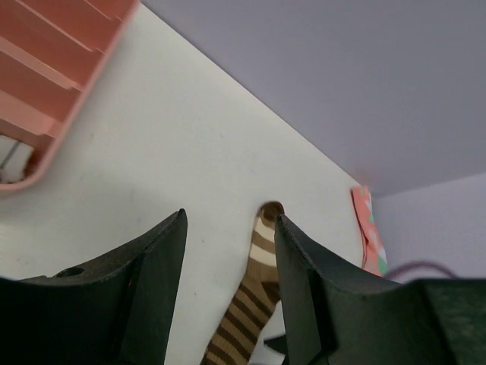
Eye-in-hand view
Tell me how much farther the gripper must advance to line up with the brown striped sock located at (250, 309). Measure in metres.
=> 0.066 metres
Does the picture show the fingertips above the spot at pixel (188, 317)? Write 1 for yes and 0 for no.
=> 1
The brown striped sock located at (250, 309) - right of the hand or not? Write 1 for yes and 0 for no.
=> 1
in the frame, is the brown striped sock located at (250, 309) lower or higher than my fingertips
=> lower
